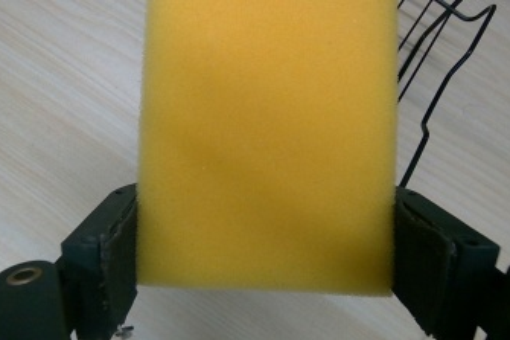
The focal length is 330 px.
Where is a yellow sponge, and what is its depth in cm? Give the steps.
Location: (270, 102)
Endpoints: (141, 142), (394, 147)
Size in pixels = √((394 - 141)² + (147 - 142)²) = 253 px
Physical size ≈ 6.4 cm
Depth = focal length × physical size / size in pixels = 330 × 6.4 / 253 = 8.3 cm
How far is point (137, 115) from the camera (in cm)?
23.1
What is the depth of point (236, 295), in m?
0.20
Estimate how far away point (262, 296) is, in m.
0.20
